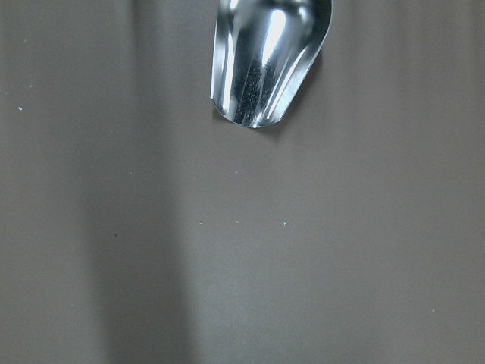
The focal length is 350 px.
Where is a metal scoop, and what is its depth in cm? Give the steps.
Position in the image: (268, 41)
Edge pixels: (213, 57), (311, 65)
Size in the image = √((311 - 213)² + (65 - 57)²) = 98 px
Real size ≈ 8.8 cm
Depth = focal length × real size / size in the image = 350 × 8.8 / 98 = 31.4 cm
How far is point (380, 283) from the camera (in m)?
0.354
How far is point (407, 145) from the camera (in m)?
0.346
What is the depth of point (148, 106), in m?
0.334
